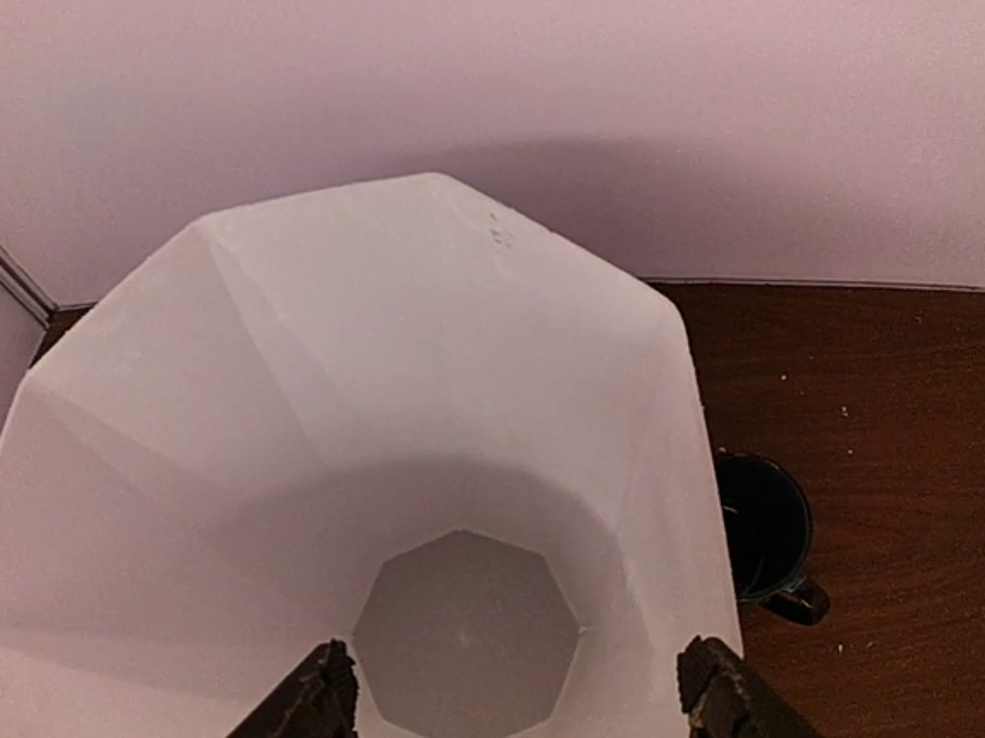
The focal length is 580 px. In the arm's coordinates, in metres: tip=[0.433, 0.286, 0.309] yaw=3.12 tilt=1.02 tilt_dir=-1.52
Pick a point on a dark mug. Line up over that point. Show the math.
Dark mug: pixel (766, 508)
Spot straight below the gripper: (577, 702)
Offset right in the image ≈ 0.125 m
Offset up in the image ≈ 0.104 m
Image right, in the arm's axes = (cos(yaw), sin(yaw)) = (cos(3.12), sin(3.12)) = (-1.000, 0.022)
Image up, in the arm's axes = (-sin(yaw), cos(yaw)) = (-0.022, -1.000)
Move = offset right × image right + offset up × image up = 0.125 × (-1.000, 0.022) + 0.104 × (-0.022, -1.000) = (-0.127, -0.101) m
Goal = tip + move = (0.433, 0.286) + (-0.127, -0.101) = (0.306, 0.185) m
Distance to move = √((-0.127)² + (-0.101)²) = 0.162 m
Lined up to begin with (within 0.02 m)? 0.162 ≥ 0.02, so no
